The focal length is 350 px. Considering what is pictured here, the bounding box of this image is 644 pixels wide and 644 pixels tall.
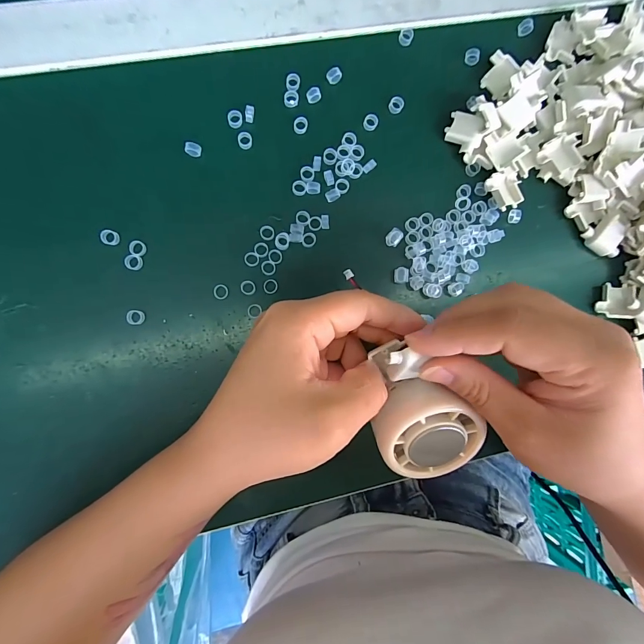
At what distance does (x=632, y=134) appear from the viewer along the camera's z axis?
23.6 centimetres

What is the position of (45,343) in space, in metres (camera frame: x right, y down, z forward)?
(-0.166, 0.013, 0.212)

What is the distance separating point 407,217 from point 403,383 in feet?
0.38

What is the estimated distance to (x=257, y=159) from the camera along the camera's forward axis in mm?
228

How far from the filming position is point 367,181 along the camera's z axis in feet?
0.77

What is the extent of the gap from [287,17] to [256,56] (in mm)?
34

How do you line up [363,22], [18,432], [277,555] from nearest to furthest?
[18,432] → [363,22] → [277,555]

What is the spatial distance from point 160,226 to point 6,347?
11.5 centimetres

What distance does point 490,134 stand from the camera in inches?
9.27

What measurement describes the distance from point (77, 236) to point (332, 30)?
0.21 m

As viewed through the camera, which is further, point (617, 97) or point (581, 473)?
point (617, 97)

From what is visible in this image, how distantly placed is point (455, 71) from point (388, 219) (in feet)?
0.37

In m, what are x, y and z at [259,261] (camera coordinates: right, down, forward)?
(-0.040, -0.039, 0.227)

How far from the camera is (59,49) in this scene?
214 mm

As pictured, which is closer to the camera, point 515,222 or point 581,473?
point 581,473

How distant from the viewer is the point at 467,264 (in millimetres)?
241

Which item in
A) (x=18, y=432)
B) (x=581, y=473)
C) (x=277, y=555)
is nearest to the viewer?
(x=581, y=473)

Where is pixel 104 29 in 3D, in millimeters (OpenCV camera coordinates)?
(-134, -179, 217)

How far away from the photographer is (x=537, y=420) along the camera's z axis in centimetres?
14.9

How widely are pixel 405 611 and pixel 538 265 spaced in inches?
9.07

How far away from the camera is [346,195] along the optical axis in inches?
9.24

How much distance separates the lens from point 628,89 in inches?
9.48

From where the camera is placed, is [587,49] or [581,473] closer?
[581,473]
